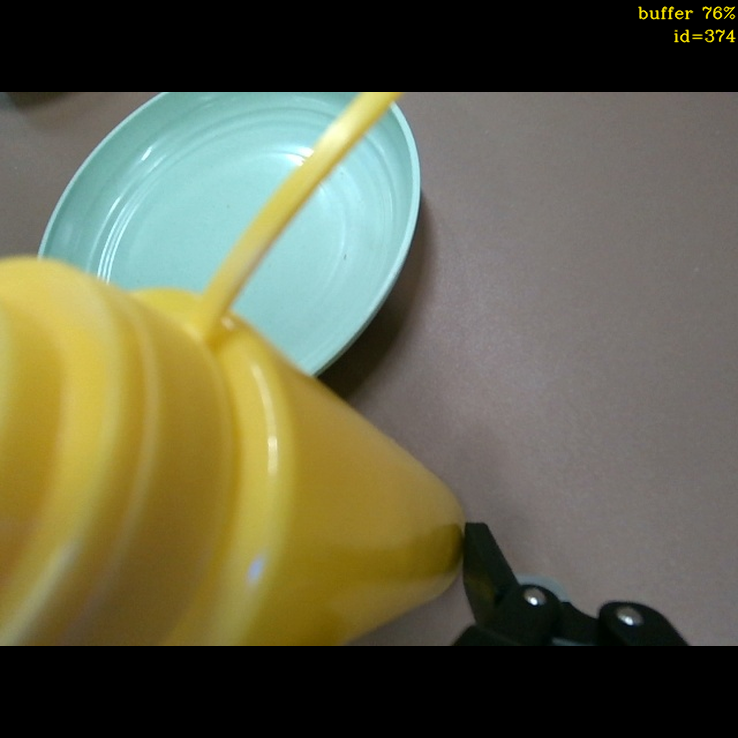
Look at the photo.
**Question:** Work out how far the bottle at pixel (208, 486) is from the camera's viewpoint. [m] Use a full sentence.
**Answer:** From where the picture was taken, the bottle at pixel (208, 486) is about 0.059 metres away.

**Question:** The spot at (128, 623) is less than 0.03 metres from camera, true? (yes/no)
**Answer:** no

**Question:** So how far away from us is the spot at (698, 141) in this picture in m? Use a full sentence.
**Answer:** The depth of the spot at (698, 141) is 0.185 metres.

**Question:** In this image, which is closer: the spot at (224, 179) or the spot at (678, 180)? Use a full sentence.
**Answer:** In the comparison between the spot at (224, 179) and the spot at (678, 180), the closer to the camera is the spot at (678, 180).

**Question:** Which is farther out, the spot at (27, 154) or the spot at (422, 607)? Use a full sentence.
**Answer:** Between the spot at (27, 154) and the spot at (422, 607), the more distant from the lens is the spot at (27, 154).

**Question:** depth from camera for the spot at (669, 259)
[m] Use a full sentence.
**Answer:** Looking through the camera, the spot at (669, 259) is about 0.173 metres away.

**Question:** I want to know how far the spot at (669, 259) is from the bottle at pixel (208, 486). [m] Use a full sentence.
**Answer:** Going straight from the spot at (669, 259) to the bottle at pixel (208, 486) covers 0.188 metres.

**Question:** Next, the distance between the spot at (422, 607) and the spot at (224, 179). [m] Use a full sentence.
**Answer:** A string stretched from the spot at (422, 607) to the spot at (224, 179) would measure 0.228 metres.

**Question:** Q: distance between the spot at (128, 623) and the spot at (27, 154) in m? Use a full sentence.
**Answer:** A straight line from the spot at (128, 623) to the spot at (27, 154) would be 0.377 metres long.

